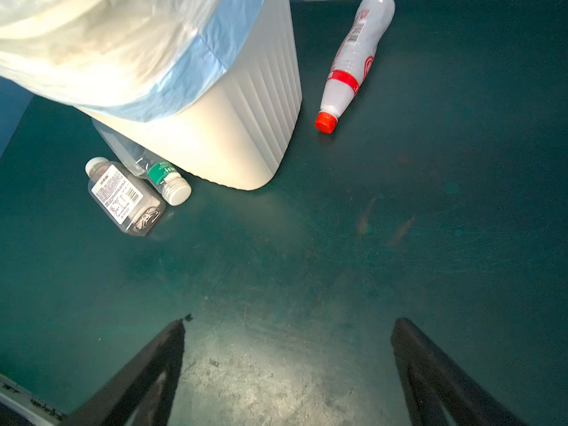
Which way should the blue-edged white liner slide to get farther from the centre of the photo, right or left? Format: JSON
=> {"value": "left"}
Suppose the white bottle at x=351, y=62 is rotated so it points at the blue-edged white liner. Does it then point right or left in the camera's view? Format: JSON
=> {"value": "left"}
Turning the photo 90 degrees so its left edge becomes the bottom, would the white bottle at x=351, y=62 be below or above the gripper? Format: JSON
=> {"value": "above"}
